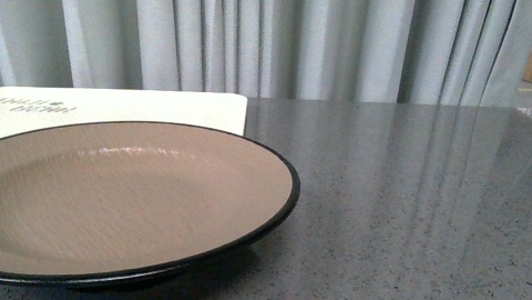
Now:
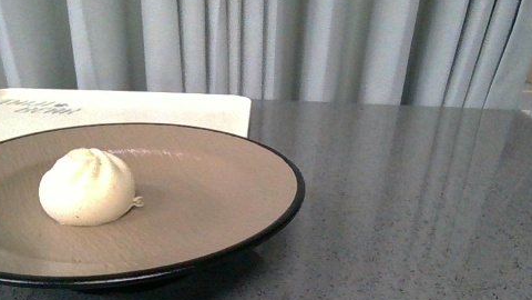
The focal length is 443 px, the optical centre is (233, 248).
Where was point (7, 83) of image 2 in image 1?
[2, 82]
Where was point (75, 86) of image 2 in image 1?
[71, 84]
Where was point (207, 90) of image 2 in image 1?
[203, 88]
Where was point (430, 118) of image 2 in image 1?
[426, 116]
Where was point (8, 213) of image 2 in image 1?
[2, 212]
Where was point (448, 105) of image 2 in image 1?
[444, 103]
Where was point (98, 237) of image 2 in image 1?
[92, 235]
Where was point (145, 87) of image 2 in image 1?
[141, 85]
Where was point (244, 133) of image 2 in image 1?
[240, 131]
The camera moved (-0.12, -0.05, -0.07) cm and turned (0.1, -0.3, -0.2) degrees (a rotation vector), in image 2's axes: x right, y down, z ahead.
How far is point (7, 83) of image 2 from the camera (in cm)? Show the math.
In image 1: (2, 82)
Lens distortion: small
Corrected for the turn = (2, 82) rotated by (-0.1, 0.3, 0.2) degrees = (6, 83)
Parallax in x = 6 - 7 = -1 px, too small to triangulate
Estimated depth ≈ 72.4 cm
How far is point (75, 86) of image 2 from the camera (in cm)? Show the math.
In image 1: (71, 84)
Lens distortion: small
Corrected for the turn = (71, 84) rotated by (-0.1, 0.3, 0.2) degrees = (74, 85)
Parallax in x = 74 - 75 = -1 px, too small to triangulate
Estimated depth ≈ 73.3 cm
